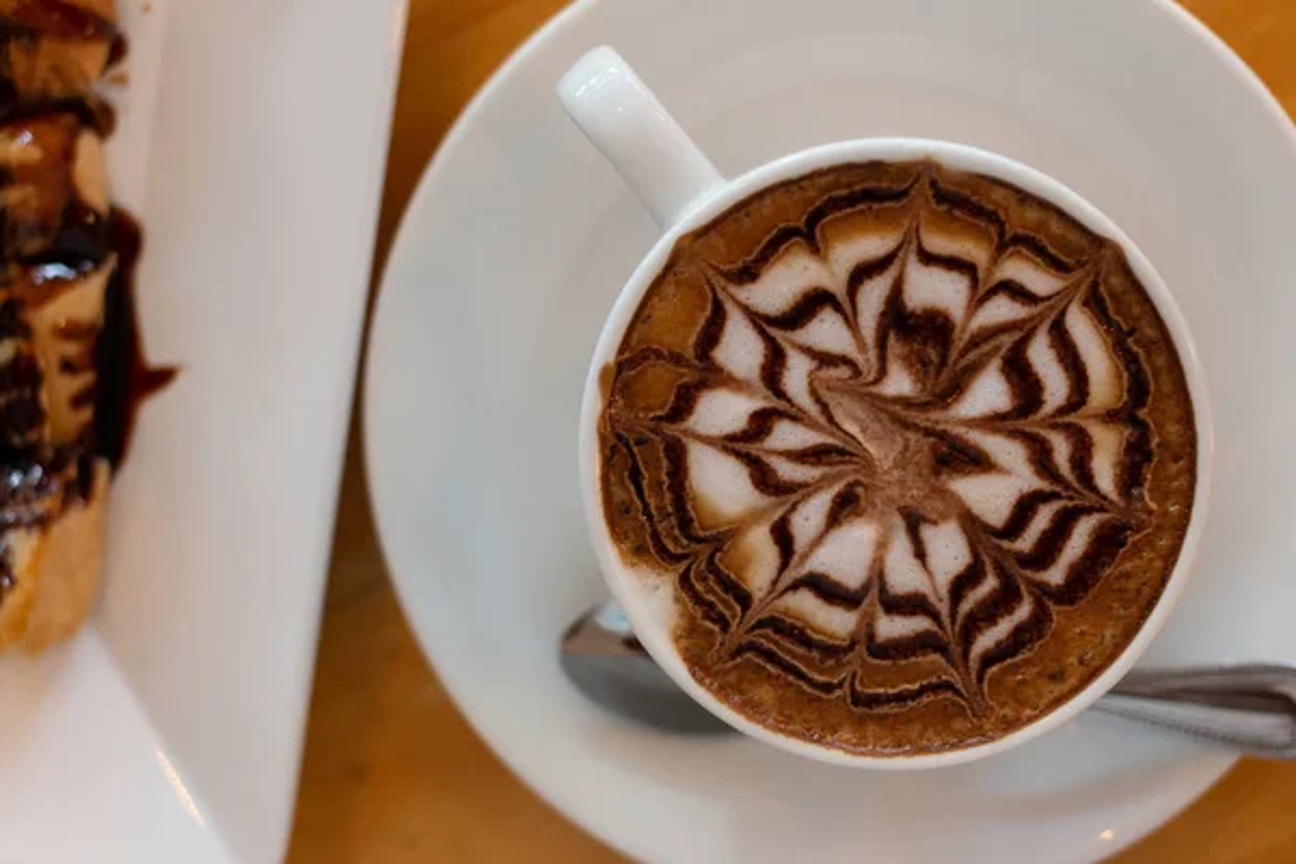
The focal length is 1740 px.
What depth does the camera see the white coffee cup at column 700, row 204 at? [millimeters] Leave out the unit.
262

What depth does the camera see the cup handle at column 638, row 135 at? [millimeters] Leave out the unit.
260

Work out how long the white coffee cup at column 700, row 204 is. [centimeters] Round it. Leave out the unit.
12

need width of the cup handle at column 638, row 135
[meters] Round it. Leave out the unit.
0.01

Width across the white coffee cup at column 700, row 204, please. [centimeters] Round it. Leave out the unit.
9

